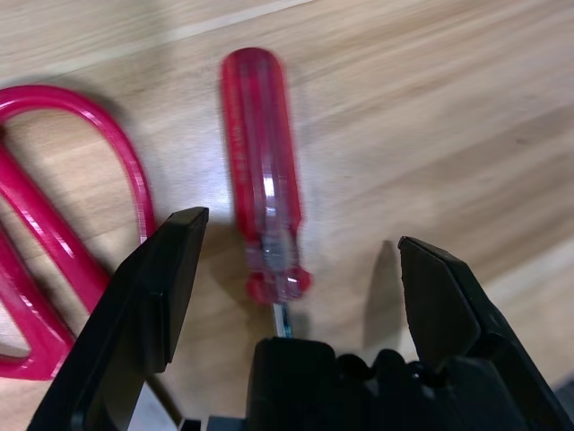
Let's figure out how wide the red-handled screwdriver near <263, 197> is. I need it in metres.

About 0.023 metres.

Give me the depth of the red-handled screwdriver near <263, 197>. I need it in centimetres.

About 11.7 centimetres.

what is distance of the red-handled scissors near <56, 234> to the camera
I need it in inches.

About 4.8 inches.

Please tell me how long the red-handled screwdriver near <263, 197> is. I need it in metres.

About 0.088 metres.

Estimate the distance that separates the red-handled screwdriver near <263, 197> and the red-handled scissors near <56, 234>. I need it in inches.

About 2.8 inches.

